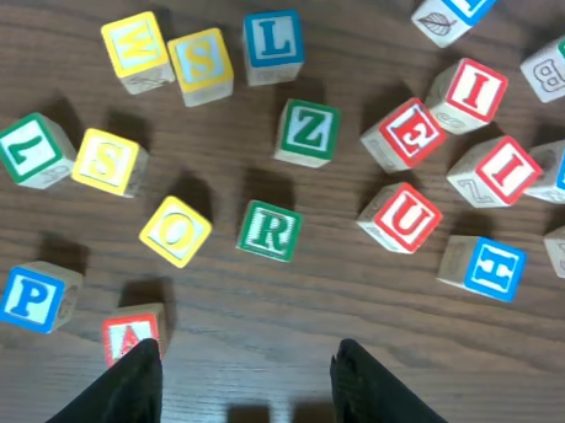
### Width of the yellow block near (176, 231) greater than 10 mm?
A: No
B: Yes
B

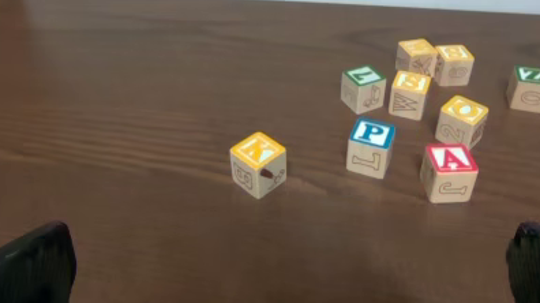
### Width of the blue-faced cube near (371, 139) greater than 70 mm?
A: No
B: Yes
A

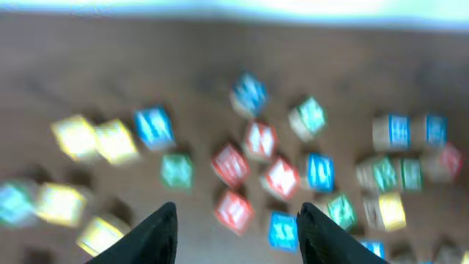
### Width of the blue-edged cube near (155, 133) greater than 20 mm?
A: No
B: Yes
B

